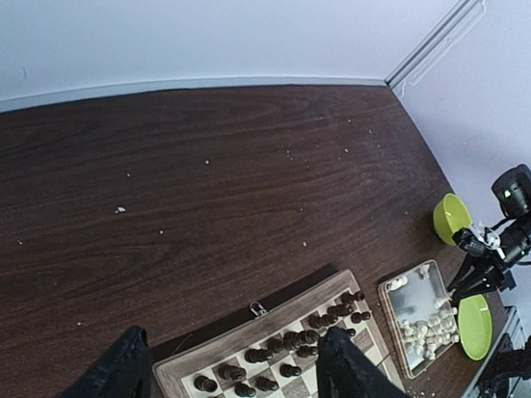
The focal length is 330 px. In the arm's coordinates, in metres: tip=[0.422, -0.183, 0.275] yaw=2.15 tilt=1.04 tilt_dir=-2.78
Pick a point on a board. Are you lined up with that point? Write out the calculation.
Board: pixel (176, 373)
Going straight down, the gripper lands at: (145, 354)
Offset right in the image ≈ 0.030 m
Offset up in the image ≈ -0.017 m
Image right, in the arm's axes = (cos(yaw), sin(yaw)) = (cos(2.15), sin(2.15)) = (-0.547, 0.837)
Image up, in the arm's axes = (-sin(yaw), cos(yaw)) = (-0.837, -0.547)
Move = offset right × image right + offset up × image up = 0.030 × (-0.547, 0.837) + (-0.017) × (-0.837, -0.547) = (-0.002, 0.034) m
Goal = tip + move = (0.422, -0.183) + (-0.002, 0.034) = (0.420, -0.149) m
Distance to move = √((-0.002)² + 0.034²) = 0.034 m
Lined up (within 0.02 m)? 0.034 ≥ 0.02, so no
